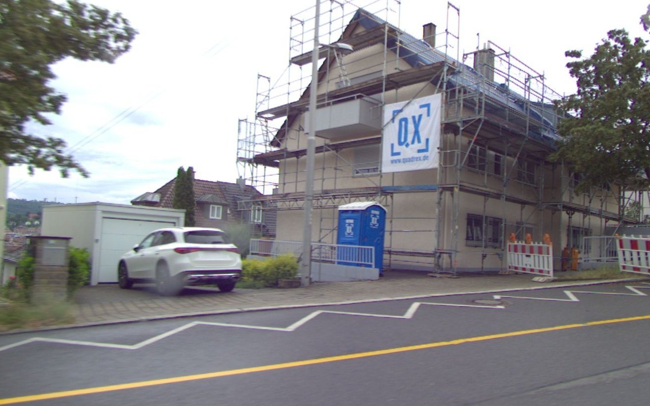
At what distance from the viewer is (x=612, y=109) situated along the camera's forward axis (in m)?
15.0

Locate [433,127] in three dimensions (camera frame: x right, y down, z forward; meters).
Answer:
(3.58, -2.41, 16.40)

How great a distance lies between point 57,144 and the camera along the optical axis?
23.7 ft

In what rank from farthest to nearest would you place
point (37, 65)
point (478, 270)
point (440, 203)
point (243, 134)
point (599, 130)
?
point (243, 134) > point (440, 203) > point (478, 270) > point (599, 130) > point (37, 65)

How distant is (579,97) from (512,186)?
262 inches

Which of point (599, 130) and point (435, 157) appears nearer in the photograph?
point (599, 130)

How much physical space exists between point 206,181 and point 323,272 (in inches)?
1076

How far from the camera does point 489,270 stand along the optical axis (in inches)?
694

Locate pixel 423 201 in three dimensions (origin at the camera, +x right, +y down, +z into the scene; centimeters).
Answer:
(364, -6, 1819)

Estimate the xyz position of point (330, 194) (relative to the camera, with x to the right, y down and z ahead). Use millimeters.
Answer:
(224, -366, 20976)

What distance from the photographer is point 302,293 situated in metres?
10.8

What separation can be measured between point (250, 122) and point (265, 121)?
5.35 feet

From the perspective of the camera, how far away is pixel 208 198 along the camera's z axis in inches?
1475

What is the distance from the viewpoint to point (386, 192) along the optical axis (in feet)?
63.6

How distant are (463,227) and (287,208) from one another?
27.8ft

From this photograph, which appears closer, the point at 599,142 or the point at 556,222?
the point at 599,142

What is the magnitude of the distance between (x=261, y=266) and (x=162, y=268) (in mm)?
3200

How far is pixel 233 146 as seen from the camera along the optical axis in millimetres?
25112

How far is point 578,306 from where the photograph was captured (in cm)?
818

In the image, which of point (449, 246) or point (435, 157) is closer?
point (435, 157)

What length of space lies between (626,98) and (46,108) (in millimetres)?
13789

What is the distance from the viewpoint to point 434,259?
1605 cm

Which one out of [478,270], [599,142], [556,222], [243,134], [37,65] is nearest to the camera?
[37,65]
